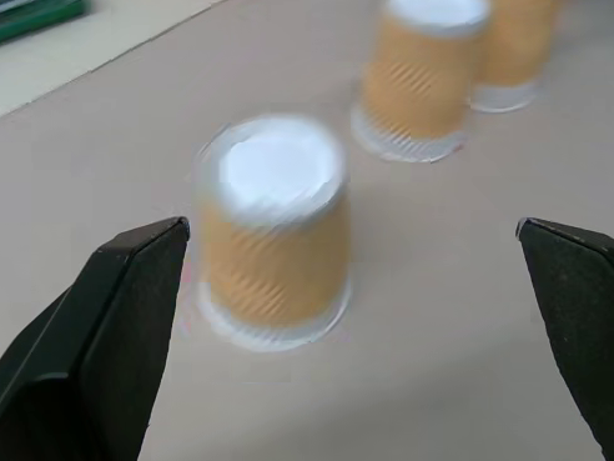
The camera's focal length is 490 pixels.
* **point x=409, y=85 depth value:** 10.3 in
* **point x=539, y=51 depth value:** 11.7 in
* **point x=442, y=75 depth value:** 10.1 in
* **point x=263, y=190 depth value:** 6.9 in
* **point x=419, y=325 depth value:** 9.1 in
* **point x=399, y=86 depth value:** 10.5 in
